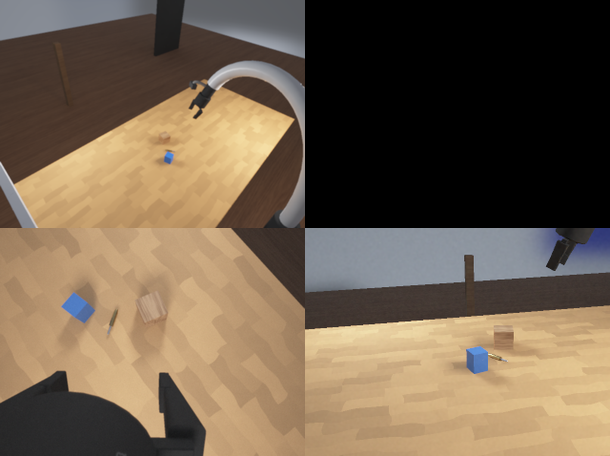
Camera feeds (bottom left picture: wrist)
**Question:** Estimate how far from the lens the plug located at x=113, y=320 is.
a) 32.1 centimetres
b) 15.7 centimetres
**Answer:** a)

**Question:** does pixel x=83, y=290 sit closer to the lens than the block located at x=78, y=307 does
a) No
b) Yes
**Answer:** a)

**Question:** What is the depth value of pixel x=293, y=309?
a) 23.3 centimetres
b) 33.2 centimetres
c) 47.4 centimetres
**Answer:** b)

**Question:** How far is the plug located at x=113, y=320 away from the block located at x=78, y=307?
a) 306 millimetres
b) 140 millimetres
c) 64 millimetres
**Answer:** c)

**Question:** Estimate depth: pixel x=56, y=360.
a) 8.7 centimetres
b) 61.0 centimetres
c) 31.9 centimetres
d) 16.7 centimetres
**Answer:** c)

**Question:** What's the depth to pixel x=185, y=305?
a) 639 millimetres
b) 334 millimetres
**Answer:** b)

